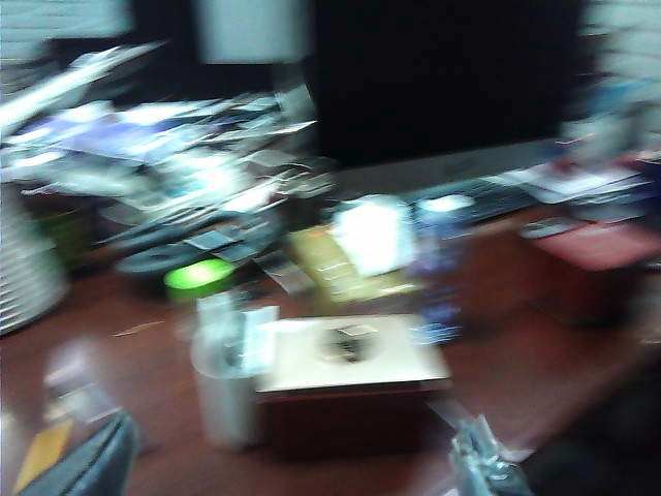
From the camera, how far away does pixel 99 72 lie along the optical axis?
73.1 centimetres

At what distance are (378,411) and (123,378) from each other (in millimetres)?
291

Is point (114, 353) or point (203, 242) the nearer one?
point (114, 353)

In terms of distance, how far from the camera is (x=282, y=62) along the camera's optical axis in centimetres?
118.2

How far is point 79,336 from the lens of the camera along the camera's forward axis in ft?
1.889

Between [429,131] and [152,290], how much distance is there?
0.512 metres

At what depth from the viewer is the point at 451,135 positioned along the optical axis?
0.832m

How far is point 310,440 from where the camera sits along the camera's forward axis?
0.423 m

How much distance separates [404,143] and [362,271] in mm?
320

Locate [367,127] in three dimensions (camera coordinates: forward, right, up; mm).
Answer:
(748, 49, 189)

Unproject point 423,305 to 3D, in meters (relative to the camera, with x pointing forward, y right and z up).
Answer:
(0.550, 0.103, -0.069)

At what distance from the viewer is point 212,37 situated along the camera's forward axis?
107.9 centimetres

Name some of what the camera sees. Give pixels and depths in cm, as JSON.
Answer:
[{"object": "pen holder", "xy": [228, 383], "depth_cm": 41.0}]

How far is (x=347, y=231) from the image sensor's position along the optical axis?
0.650 metres

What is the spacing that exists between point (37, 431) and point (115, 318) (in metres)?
0.175

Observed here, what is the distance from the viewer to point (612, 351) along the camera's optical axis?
0.587 metres

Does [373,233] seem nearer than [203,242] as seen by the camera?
Yes

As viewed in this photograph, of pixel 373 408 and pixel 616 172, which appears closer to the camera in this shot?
pixel 373 408
